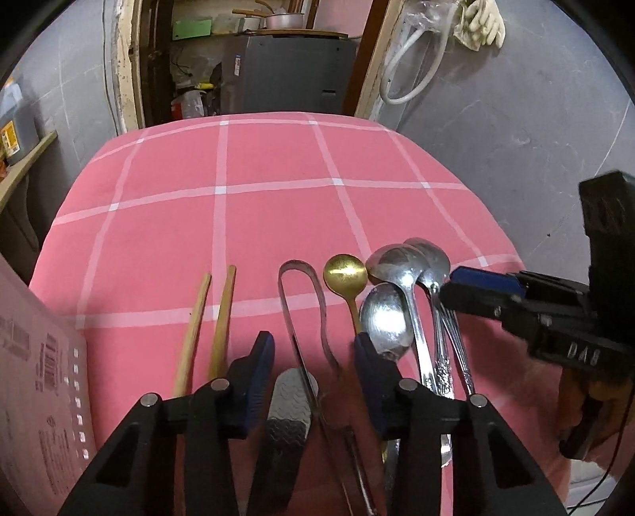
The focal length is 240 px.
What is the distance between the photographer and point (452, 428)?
0.06m

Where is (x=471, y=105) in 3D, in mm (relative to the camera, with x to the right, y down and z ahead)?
(421, -458, 430)

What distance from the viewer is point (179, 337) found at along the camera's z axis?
0.12 m

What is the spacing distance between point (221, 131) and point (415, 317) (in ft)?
0.83

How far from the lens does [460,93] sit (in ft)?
1.45

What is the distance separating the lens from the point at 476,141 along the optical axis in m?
0.47

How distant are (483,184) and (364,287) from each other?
59.6 cm

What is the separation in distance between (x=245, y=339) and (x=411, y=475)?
0.338ft

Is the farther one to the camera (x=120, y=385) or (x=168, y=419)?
(x=120, y=385)

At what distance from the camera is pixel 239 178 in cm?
18.9

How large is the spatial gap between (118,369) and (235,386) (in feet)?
0.27

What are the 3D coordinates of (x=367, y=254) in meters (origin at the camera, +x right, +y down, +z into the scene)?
(0.038, -0.016, 0.171)

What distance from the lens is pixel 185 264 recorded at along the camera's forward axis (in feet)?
0.46

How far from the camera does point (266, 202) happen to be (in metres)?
0.18

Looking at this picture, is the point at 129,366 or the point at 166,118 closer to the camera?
the point at 129,366

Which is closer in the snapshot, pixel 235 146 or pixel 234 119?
pixel 235 146

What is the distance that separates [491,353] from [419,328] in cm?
6.8

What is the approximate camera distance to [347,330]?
0.447ft

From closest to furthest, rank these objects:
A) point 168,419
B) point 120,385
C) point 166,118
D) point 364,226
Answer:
1. point 168,419
2. point 120,385
3. point 364,226
4. point 166,118

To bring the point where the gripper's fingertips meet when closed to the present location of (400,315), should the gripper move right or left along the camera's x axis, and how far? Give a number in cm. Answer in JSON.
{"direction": "right", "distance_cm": 5.0}

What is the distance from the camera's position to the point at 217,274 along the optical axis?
142mm

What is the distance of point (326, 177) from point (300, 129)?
0.288 feet

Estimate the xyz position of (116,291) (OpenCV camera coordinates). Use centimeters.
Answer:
(-12.8, 1.0, 12.0)

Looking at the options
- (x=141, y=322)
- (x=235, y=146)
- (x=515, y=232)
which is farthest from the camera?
(x=515, y=232)

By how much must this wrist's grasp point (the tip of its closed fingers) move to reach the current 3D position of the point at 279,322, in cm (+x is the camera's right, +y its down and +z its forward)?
(-1.9, -0.9, 0.3)

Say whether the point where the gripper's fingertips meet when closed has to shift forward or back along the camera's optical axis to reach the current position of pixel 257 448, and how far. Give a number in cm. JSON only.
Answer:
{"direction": "back", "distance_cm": 3.9}

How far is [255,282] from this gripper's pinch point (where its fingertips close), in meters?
0.05
